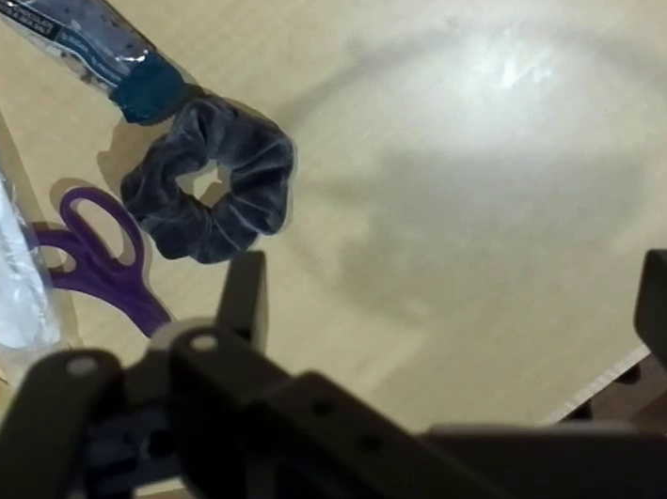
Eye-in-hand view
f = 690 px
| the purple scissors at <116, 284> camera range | 43 cm. |
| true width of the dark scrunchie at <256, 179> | 9 cm. |
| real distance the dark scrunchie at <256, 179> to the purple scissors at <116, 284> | 11 cm. |
